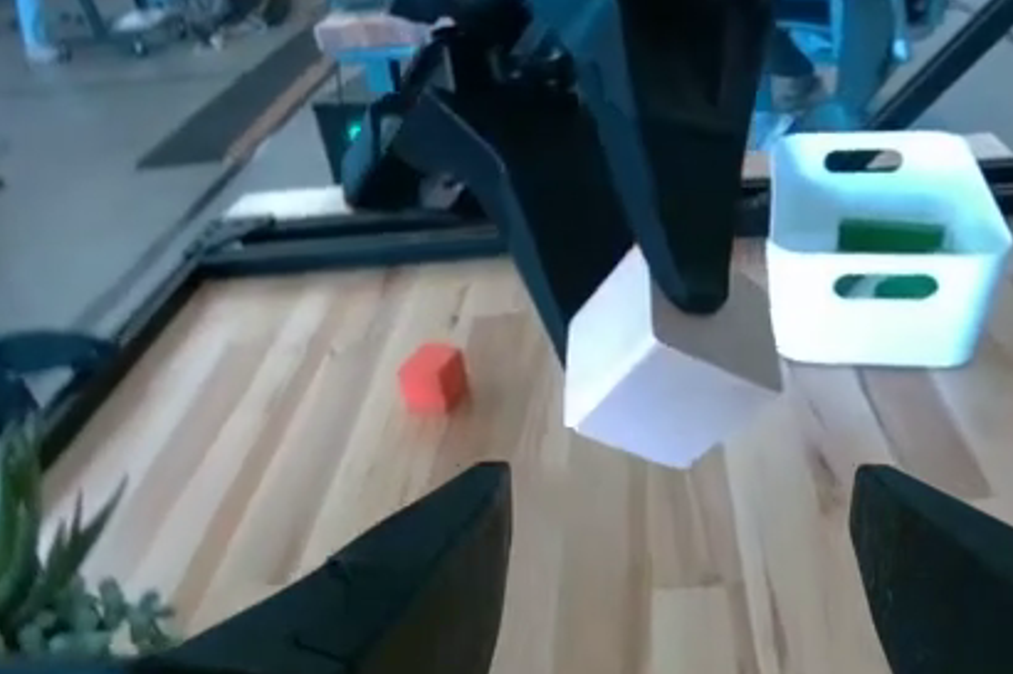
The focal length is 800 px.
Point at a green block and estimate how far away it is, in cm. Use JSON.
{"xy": [868, 235], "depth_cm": 60.0}
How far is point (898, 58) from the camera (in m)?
2.658
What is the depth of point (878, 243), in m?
0.598
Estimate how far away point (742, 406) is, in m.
0.146
